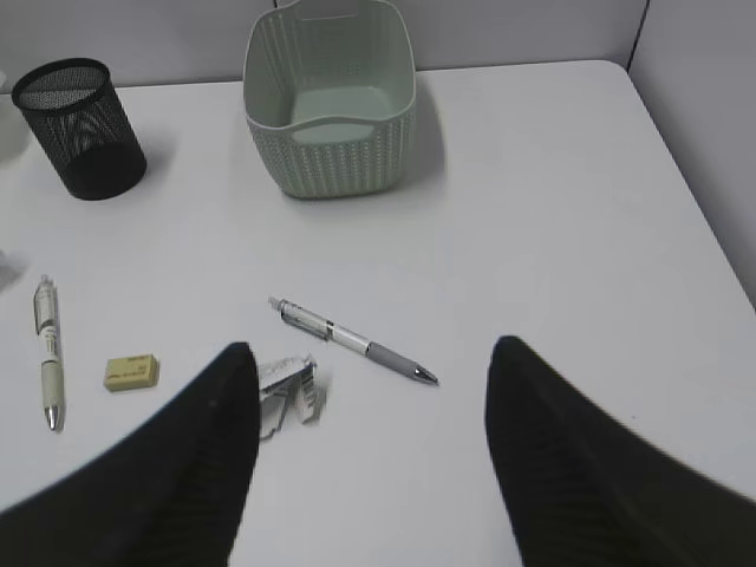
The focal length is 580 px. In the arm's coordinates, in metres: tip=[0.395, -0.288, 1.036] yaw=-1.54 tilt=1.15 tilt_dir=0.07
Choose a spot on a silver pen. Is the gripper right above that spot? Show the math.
Silver pen: pixel (295, 315)
Spot straight below the gripper: below the picture
Gap right in the picture ~ -0.078 m
Gap up in the picture ~ 0.199 m
Picture right, in the arm's axes = (cos(yaw), sin(yaw)) = (cos(-1.54), sin(-1.54)) = (0.031, -1.000)
Picture up, in the arm's axes = (-sin(yaw), cos(yaw)) = (1.000, 0.031)
Move = gap right * picture right + gap up * picture up = -0.078 * (0.031, -1.000) + 0.199 * (1.000, 0.031) = (0.197, 0.084) m
Target = tip + move = (0.395, -0.288) + (0.197, 0.084) = (0.592, -0.204) m
Distance to move = sqrt(0.197**2 + 0.084**2) = 0.214 m
Lined up (within 0.02 m)? 0.214 >= 0.02, so no
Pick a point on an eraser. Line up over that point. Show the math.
Eraser: pixel (132, 372)
Spot straight below the gripper: below the picture
Gap right in the picture ~ -0.189 m
Gap up in the picture ~ 0.156 m
Picture right, in the arm's axes = (cos(yaw), sin(yaw)) = (cos(-1.54), sin(-1.54)) = (0.031, -1.000)
Picture up, in the arm's axes = (-sin(yaw), cos(yaw)) = (1.000, 0.031)
Move = gap right * picture right + gap up * picture up = -0.189 * (0.031, -1.000) + 0.156 * (1.000, 0.031) = (0.150, 0.194) m
Target = tip + move = (0.395, -0.288) + (0.150, 0.194) = (0.545, -0.094) m
Distance to move = sqrt(0.150**2 + 0.194**2) = 0.245 m
Lined up before the move (within 0.02 m)? 0.245 >= 0.02, so no
